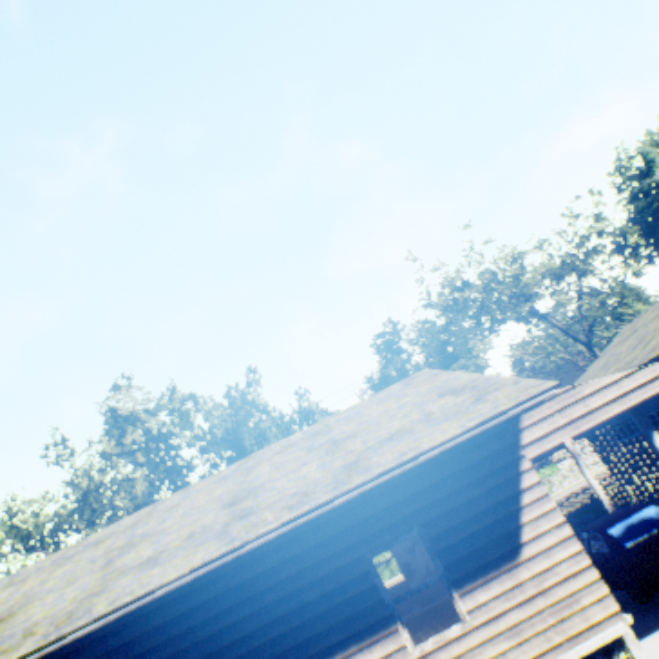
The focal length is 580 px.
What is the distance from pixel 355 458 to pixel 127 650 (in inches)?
183

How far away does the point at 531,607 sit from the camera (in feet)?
29.5

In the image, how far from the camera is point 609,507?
1868 cm

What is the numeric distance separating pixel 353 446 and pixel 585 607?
4.37 m

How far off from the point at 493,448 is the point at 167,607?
5.88 metres

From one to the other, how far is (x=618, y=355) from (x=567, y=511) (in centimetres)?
927

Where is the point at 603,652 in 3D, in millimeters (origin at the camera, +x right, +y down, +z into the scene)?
(4061, 4839, 8843)

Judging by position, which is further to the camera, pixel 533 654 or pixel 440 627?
pixel 440 627

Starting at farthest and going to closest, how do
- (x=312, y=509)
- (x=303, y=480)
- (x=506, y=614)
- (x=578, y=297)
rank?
(x=578, y=297) → (x=303, y=480) → (x=506, y=614) → (x=312, y=509)

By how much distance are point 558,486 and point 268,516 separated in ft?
136

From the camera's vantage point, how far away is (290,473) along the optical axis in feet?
35.9

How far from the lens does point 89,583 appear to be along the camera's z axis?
976cm

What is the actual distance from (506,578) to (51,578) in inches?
348

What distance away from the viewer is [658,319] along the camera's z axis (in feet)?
72.9

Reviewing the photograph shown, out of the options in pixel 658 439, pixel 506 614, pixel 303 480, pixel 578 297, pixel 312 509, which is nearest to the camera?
pixel 312 509

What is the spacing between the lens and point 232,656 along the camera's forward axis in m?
8.82

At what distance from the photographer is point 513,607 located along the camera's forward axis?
8983mm

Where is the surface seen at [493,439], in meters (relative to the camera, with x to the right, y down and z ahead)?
(2.71, 1.86, 9.85)

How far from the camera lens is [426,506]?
951 centimetres

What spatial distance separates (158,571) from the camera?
8.64m

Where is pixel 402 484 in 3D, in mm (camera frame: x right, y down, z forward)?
(1182, 2579, 9635)
